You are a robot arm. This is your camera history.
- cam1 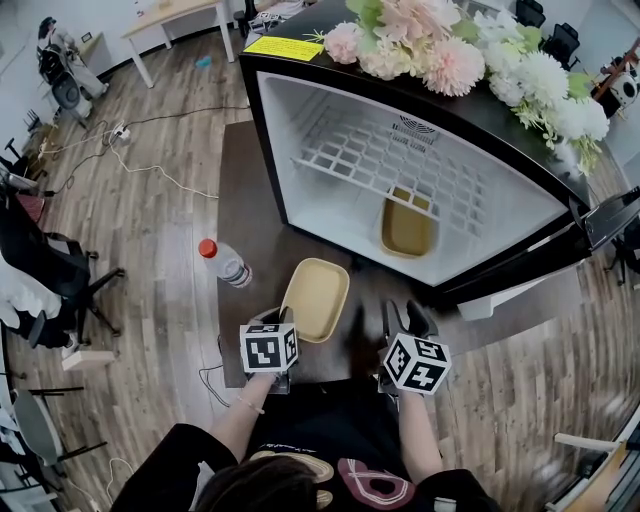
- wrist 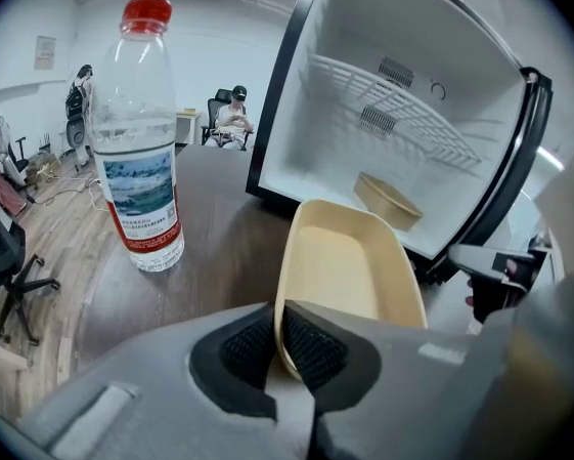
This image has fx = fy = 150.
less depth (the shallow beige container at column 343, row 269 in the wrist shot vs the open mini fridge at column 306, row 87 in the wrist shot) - the shallow beige container
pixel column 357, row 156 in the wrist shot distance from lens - 37.1cm
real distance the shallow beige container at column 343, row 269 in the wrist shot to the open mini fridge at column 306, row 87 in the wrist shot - 30.2cm
